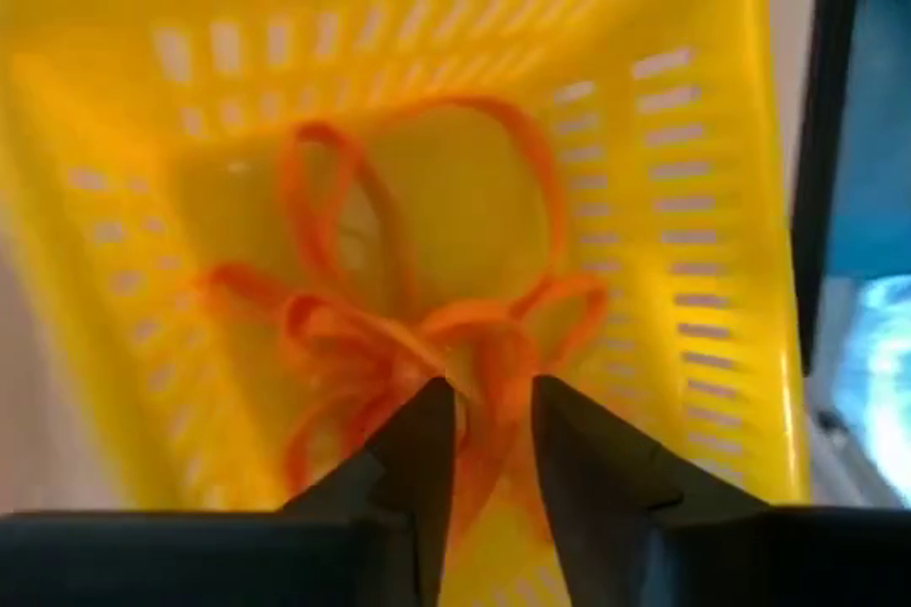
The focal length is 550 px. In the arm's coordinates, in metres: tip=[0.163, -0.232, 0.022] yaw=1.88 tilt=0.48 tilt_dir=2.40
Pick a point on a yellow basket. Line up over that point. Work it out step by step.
Yellow basket: at (125, 253)
Going straight down, the gripper lands at: (447, 376)
Gap right in the image ≈ -0.063 m
Gap up in the image ≈ 0.031 m
Image right, in the arm's axes = (cos(yaw), sin(yaw)) = (cos(1.88), sin(1.88)) = (-0.304, 0.953)
Image up, in the arm's axes = (-sin(yaw), cos(yaw)) = (-0.953, -0.304)
Move = gap right × image right + gap up × image up = -0.063 × (-0.304, 0.953) + 0.031 × (-0.953, -0.304) = (-0.010, -0.069) m
New position = tip + move = (0.163, -0.232) + (-0.010, -0.069) = (0.153, -0.301) m
Distance to move = √((-0.010)² + (-0.069)²) = 0.070 m
Lined up before moving (within 0.02 m)? 0.070 ≥ 0.02, so no
